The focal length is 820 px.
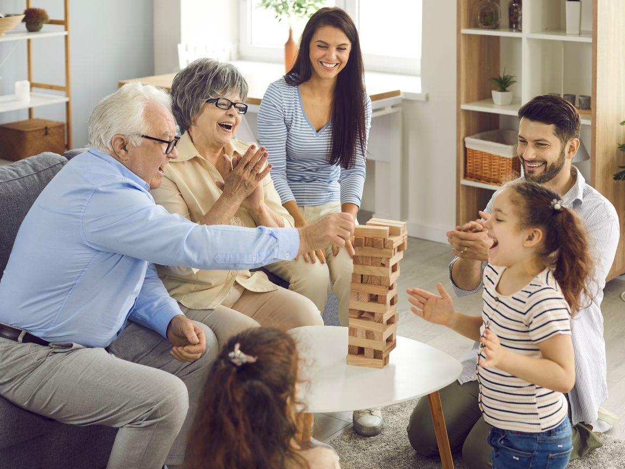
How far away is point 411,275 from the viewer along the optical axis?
3756 mm

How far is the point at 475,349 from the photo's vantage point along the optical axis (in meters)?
2.31

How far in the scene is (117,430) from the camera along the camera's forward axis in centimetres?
212

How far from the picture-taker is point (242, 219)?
2.43 meters

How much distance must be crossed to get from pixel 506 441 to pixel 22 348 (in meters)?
1.08

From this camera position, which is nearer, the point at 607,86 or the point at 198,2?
the point at 607,86

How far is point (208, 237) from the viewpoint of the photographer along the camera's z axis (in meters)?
1.86

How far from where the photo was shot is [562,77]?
370cm

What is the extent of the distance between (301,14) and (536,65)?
4.81ft

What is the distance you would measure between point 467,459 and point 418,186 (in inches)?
89.4

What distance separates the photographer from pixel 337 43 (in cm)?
277

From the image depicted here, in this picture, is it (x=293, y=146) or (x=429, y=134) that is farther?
(x=429, y=134)

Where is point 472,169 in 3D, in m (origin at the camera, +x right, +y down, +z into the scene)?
(0.75, -0.30, 3.82)

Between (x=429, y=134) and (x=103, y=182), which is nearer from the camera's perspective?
(x=103, y=182)

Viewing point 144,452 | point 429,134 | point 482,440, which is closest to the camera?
point 144,452

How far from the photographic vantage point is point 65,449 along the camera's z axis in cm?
201

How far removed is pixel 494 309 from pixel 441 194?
253 cm

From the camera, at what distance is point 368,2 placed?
468 cm

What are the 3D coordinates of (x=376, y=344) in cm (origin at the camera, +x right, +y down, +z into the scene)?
(15, 25, 188)

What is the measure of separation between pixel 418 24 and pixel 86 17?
1.96 m

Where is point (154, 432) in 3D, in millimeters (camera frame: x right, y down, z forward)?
(-351, 439, 1811)

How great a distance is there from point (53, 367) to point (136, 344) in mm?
272

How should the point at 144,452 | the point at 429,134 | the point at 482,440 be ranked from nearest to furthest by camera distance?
the point at 144,452
the point at 482,440
the point at 429,134
